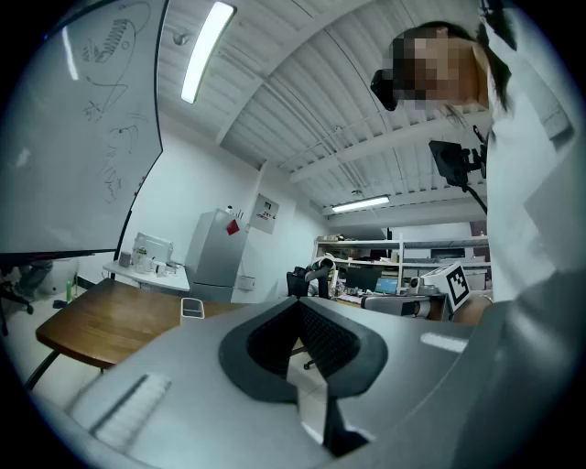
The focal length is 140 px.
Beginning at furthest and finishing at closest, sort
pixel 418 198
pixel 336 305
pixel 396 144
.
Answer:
pixel 418 198 > pixel 396 144 > pixel 336 305

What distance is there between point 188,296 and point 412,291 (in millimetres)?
1839

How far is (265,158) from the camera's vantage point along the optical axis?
2.53 metres

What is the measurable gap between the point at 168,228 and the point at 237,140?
6.053ft

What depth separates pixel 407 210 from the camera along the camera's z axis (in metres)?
2.75

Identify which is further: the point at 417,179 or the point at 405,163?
the point at 417,179

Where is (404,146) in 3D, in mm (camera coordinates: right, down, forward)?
(1638, -1275, 1540)

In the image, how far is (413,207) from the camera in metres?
2.66

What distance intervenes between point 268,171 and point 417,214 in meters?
3.41

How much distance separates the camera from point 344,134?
1.70m

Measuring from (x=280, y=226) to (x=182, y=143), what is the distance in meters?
2.23

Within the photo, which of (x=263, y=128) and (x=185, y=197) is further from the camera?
(x=263, y=128)

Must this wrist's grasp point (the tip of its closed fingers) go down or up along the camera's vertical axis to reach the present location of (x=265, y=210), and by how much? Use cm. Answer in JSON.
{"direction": "up", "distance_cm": 42.7}

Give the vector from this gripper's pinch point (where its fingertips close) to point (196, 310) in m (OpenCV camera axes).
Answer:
(-0.457, 0.308, 0.392)

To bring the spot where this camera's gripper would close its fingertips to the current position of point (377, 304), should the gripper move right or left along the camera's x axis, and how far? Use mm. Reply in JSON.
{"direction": "right", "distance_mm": 115}

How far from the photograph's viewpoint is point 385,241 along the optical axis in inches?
97.62

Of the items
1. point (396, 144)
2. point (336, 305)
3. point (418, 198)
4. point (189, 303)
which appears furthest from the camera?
point (418, 198)

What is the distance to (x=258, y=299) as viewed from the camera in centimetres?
217.7

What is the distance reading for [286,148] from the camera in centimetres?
220.7

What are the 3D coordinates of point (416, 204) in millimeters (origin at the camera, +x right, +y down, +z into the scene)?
(2894, -632, 2630)

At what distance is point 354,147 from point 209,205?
93.06 inches

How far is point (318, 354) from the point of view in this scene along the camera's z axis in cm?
6.9

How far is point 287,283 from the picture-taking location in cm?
267.0

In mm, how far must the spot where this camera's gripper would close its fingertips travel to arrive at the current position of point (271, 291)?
2553

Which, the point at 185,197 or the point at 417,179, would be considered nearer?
the point at 185,197

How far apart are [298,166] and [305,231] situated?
4.998ft

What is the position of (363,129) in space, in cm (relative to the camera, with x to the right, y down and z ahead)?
(95.6, -142.3, 155.4)
